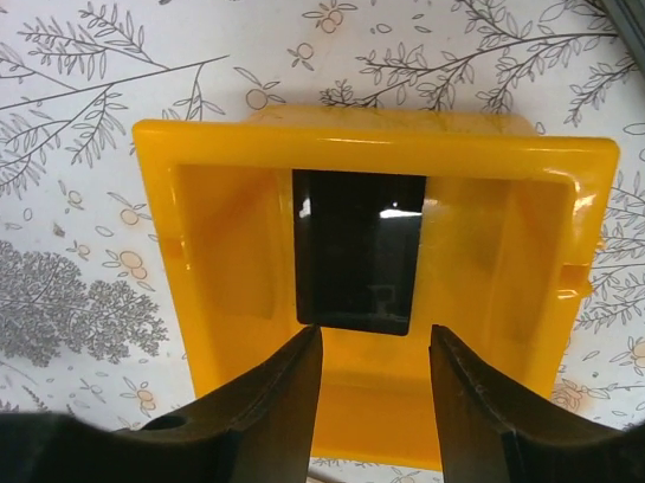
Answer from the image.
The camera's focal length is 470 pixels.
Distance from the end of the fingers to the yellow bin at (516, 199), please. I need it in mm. Roughly 81 mm.
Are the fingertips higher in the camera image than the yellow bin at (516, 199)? No.
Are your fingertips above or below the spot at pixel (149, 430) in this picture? Above.
